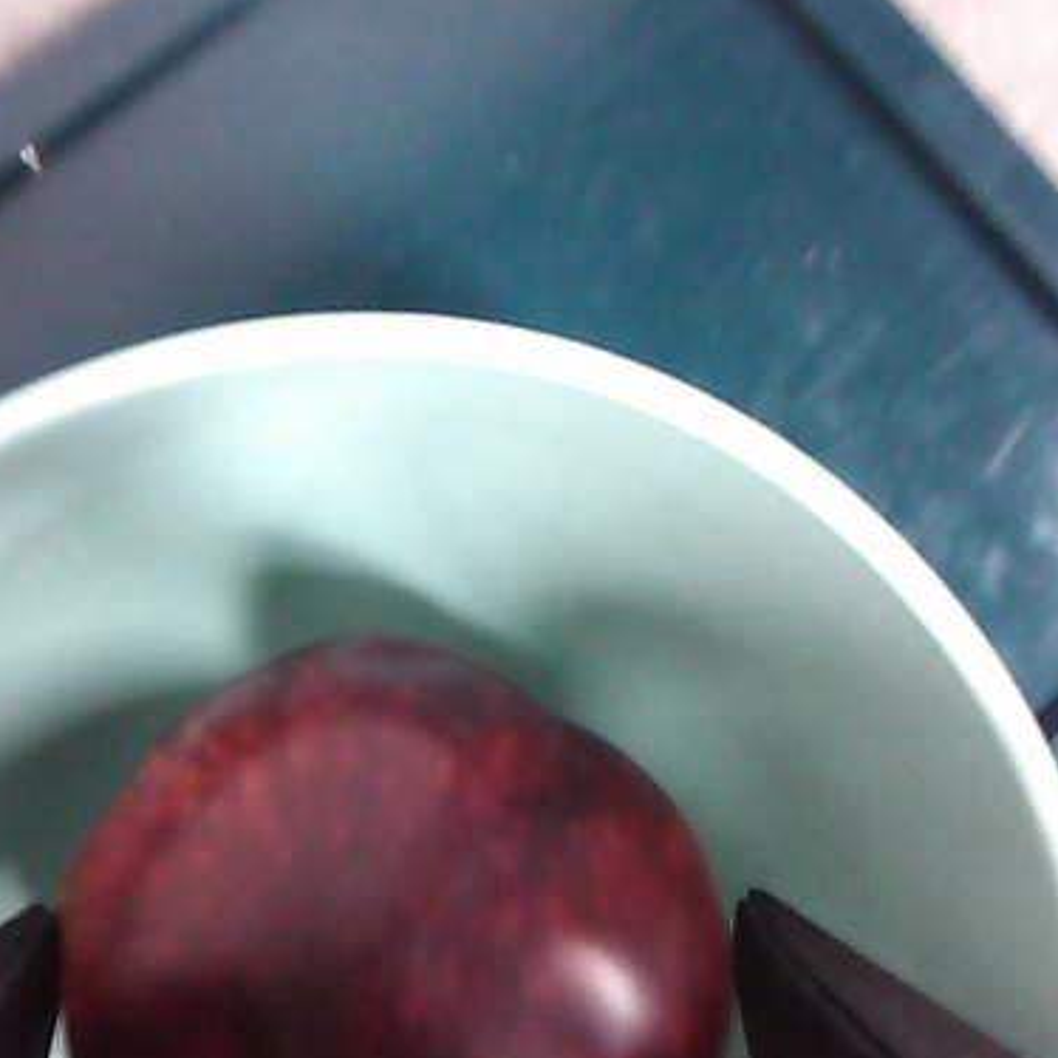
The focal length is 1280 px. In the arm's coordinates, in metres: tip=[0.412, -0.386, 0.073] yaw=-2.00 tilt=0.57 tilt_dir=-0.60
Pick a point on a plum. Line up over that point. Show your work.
Plum: at (397, 968)
Spot straight below the gripper: (413, 935)
Error right in the image ≈ -0.004 m
Error up in the image ≈ -0.001 m
Image right, in the arm's axes = (cos(yaw), sin(yaw)) = (cos(-2.00), sin(-2.00)) = (-0.416, -0.909)
Image up, in the arm's axes = (-sin(yaw), cos(yaw)) = (0.909, -0.416)
Move = error right * image right + error up * image up = -0.004 * (-0.416, -0.909) + (-0.001) * (0.909, -0.416) = (0.001, 0.004) m
New position = tip + move = (0.412, -0.386) + (0.001, 0.004) = (0.413, -0.382) m
Length of the move = sqrt(0.001^2 + 0.004^2) = 0.004 m
Lined up before moving (within 0.02 m)? 0.004 < 0.02, so yes
